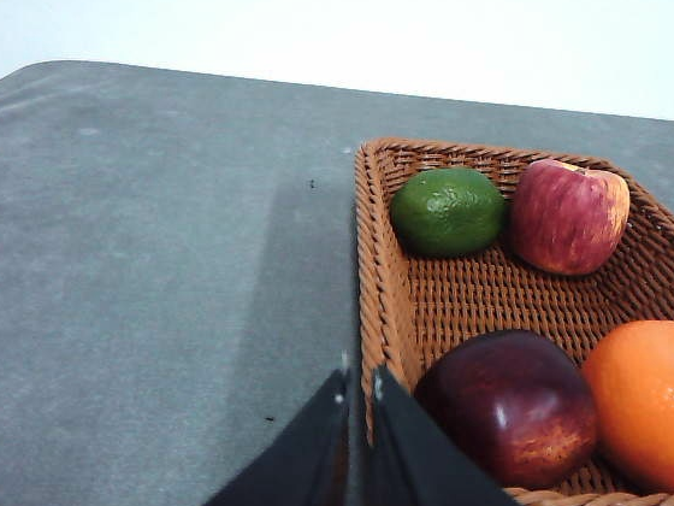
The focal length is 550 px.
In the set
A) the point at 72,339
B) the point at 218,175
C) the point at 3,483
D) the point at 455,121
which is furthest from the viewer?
the point at 455,121

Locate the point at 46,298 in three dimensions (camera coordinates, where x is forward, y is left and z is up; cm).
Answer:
(31.9, 16.4, -2.5)

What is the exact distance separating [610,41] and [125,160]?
0.586 meters

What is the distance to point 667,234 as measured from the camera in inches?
12.60

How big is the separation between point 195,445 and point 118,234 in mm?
188

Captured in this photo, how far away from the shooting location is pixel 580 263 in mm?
331

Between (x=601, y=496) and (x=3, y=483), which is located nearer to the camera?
(x=601, y=496)

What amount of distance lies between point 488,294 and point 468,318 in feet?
0.098

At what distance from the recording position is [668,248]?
315mm

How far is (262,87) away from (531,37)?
0.340 meters

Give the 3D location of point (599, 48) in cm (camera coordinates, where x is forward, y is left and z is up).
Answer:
(67.5, -33.1, 25.7)

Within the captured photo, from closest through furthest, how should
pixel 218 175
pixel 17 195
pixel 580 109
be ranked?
pixel 17 195 < pixel 218 175 < pixel 580 109

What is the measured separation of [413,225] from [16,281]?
23.7cm

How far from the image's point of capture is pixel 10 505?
0.710 ft

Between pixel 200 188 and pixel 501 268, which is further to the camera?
pixel 200 188

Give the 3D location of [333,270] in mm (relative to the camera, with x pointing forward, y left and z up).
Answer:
(365, 2, -12)

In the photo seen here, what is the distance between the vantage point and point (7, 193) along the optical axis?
415mm

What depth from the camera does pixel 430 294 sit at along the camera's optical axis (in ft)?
1.088

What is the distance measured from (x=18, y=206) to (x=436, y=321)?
0.993ft

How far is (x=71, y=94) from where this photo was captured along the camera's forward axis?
1.971ft

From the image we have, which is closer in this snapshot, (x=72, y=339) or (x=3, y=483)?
(x=3, y=483)

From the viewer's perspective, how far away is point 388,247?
0.286m

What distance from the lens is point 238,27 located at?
677 millimetres
